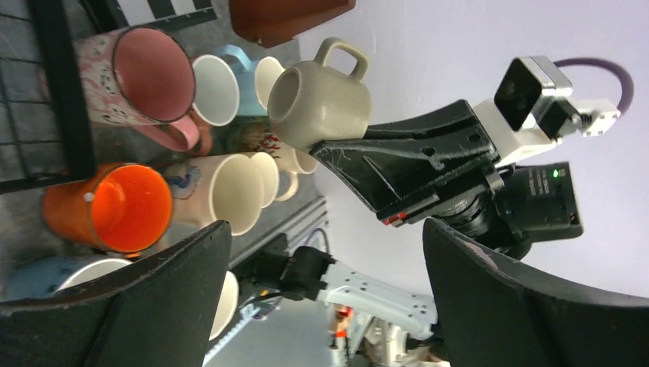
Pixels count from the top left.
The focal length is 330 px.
**Is the statement 'the orange cup is to the left of the gripper, as the camera sees it' true or false?**
true

**To slide the orange cup away from the centre of the photo, which side of it should I push, left or right?**
right

**Because of the dish rack located at [46, 134], which side of the frame is the safe lane, left or right?**
right

